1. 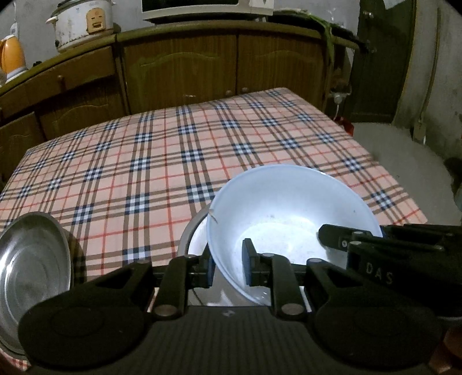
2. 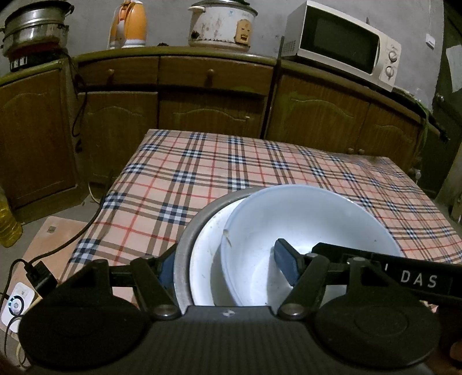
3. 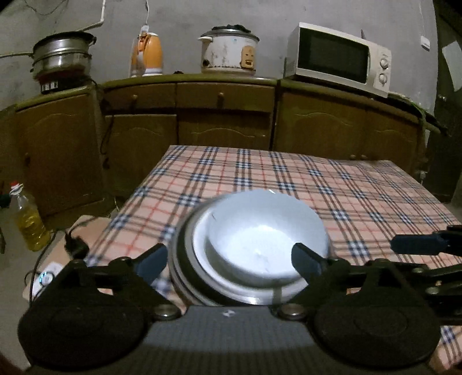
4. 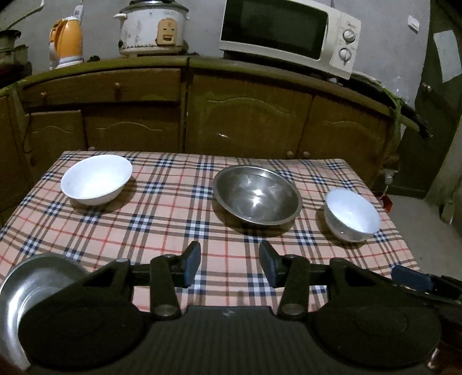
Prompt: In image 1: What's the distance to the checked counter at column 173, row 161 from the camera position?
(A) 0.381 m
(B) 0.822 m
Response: A

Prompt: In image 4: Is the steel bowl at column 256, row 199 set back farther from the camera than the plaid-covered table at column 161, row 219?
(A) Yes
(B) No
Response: A

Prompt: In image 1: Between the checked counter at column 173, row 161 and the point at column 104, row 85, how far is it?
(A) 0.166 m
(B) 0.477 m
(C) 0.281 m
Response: B

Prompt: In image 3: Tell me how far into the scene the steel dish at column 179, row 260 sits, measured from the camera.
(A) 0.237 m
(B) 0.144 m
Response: A

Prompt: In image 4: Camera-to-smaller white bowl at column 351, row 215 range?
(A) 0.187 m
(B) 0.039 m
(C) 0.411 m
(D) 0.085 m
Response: C

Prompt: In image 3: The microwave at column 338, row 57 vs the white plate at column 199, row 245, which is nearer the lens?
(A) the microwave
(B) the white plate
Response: B

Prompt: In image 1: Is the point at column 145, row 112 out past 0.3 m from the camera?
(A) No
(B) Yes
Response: B

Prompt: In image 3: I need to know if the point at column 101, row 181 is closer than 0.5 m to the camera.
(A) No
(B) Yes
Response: A

